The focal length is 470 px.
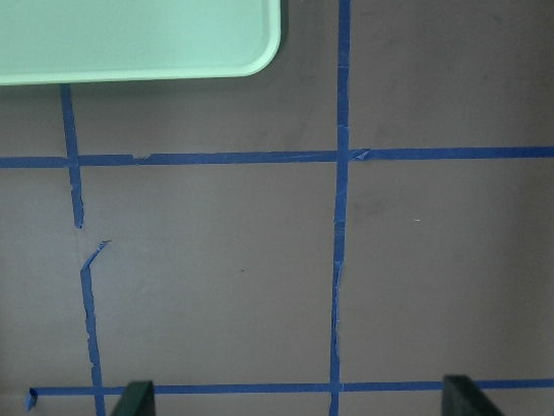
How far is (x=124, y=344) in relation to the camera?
46.6 cm

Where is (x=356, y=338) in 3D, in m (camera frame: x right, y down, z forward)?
(0.080, 0.131, 0.476)

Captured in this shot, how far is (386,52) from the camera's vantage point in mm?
412

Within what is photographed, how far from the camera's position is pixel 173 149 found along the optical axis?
1.389 ft

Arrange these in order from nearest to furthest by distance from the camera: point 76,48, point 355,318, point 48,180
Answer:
1. point 76,48
2. point 48,180
3. point 355,318

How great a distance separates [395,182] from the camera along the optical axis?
440 mm

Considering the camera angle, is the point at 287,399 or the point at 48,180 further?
the point at 287,399

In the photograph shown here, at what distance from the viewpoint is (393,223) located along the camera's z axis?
44.9cm

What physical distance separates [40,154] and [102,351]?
203 millimetres

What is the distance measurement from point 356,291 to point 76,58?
13.04 inches

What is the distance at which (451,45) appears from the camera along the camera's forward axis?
1.355ft

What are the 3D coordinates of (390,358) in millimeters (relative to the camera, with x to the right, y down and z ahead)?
(116, 154, 482)

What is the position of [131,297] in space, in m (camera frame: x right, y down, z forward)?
(-0.142, 0.088, 0.455)

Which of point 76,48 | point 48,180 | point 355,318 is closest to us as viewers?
point 76,48

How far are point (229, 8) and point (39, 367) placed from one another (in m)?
0.394

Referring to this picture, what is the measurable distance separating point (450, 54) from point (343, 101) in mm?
99

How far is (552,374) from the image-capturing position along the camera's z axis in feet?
1.624

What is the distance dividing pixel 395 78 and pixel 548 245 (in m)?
0.220

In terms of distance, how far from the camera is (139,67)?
0.404m

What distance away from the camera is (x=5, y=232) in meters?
0.434

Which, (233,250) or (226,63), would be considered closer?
(226,63)

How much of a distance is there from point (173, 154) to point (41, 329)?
0.223 meters
